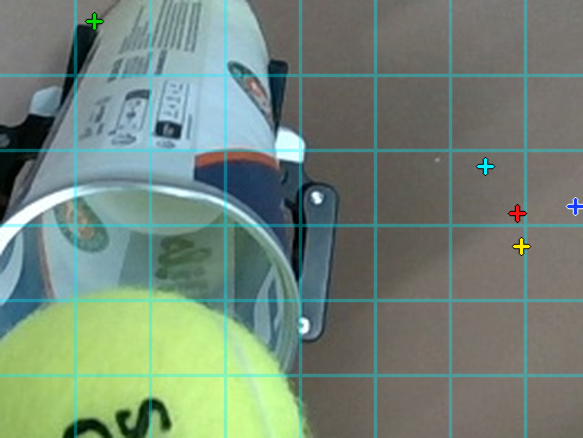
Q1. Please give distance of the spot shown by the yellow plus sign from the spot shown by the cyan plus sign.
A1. Close to 5.1 cm.

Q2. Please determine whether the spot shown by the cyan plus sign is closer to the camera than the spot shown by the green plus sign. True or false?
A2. False

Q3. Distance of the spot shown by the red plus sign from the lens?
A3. Approximately 43.8 cm.

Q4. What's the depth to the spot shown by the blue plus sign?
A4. Depth: 43.9 cm.

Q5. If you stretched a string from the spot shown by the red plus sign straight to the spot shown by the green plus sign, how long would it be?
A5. Around 22.3 cm.

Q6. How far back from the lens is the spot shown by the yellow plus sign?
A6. I'd say 44.8 cm.

